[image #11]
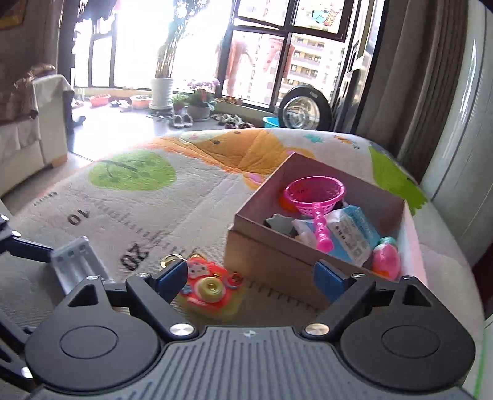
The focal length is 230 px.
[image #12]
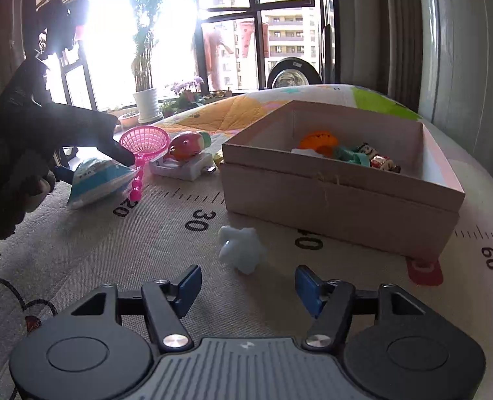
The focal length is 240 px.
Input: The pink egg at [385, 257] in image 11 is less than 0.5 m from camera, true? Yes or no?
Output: Yes.
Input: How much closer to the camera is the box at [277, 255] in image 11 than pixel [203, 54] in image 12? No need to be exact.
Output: 2.2 m.
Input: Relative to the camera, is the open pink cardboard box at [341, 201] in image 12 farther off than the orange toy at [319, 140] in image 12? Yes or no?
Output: No.
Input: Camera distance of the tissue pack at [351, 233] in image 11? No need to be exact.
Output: About 0.2 m.
